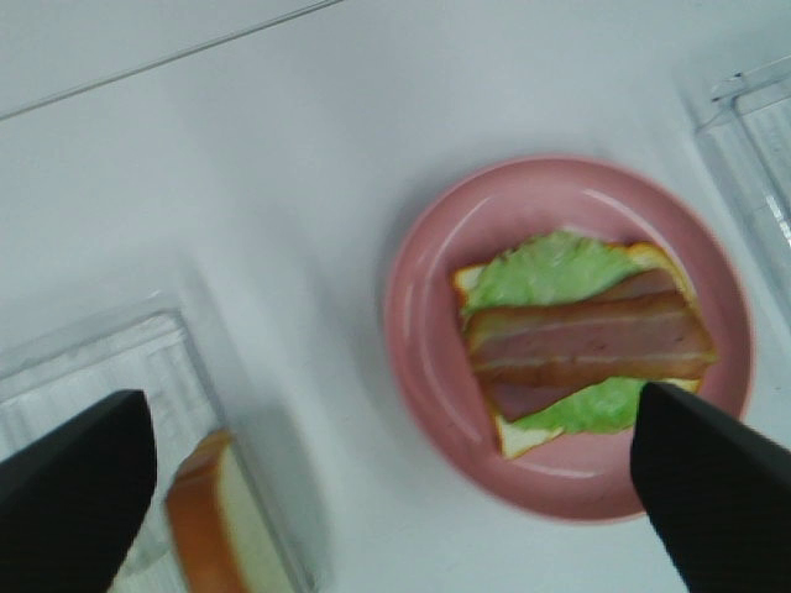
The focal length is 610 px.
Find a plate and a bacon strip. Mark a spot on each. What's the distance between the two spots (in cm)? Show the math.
Plate: at (572, 476), depth ≈ 35.1 cm
Bacon strip: at (649, 336), depth ≈ 34.0 cm
Offset across the image ≈ 9.0 cm
Depth offset = 35.1 − 34.0 = 1.1 cm
Distance = √(offset across the image² + depth offset²) = √(9.0² + 1.1²) = 9.1 cm
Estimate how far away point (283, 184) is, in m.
0.38
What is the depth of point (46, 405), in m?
0.35
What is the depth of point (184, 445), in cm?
35.0
